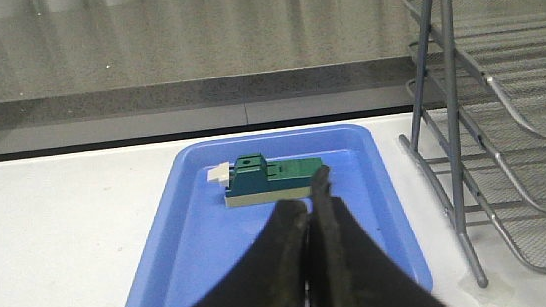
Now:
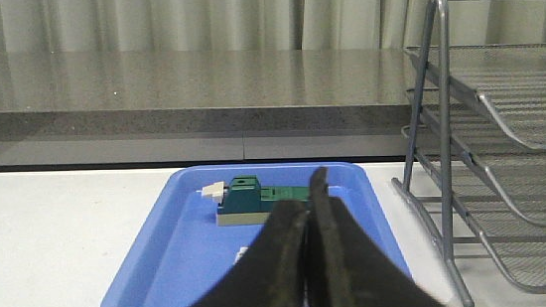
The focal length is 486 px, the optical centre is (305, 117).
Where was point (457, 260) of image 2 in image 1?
[469, 229]
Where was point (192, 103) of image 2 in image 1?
[187, 73]
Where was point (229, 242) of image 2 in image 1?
[241, 226]
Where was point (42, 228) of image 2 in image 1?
[55, 223]
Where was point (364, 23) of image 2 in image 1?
out of view
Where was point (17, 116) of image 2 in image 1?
[12, 106]
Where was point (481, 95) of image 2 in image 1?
[489, 78]
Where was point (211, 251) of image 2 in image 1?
[224, 239]
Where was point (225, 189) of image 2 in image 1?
[231, 169]
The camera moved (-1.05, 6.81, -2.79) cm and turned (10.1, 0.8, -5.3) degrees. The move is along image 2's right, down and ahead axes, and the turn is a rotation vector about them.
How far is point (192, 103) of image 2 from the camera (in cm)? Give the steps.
Same point in image 1: (187, 73)
Lens distortion: small
Without the rotation = (187, 73) rotated by (-10.1, -0.8, 5.3) degrees = (181, 148)
Disparity in y = 148 - 103 = 45 px
Pixels from centre = 148 - 117 = 31 px
Depth = (focal length * move down - pixels from centre * move ahead) / disparity = (486 * 6.81 - 31 * (-2.79)) / 45 = (3309.66 - (-86.49)) / 45 = 3396.15 / 45 = 75.5 cm
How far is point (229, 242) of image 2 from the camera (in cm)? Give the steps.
Same point in image 1: (241, 226)
Lens distortion: small
Without the rotation = (241, 226) rotated by (-10.1, -0.8, 5.3) degrees = (216, 314)
Disparity in y = 314 - 242 = 72 px
Pixels from centre = 314 - 117 = 197 px
Depth = (focal length * move down - pixels from centre * move ahead) / disparity = (486 * 6.81 - 197 * (-2.79)) / 72 = (3309.66 - (-549.63)) / 72 = 3859.29 / 72 = 53.6 cm
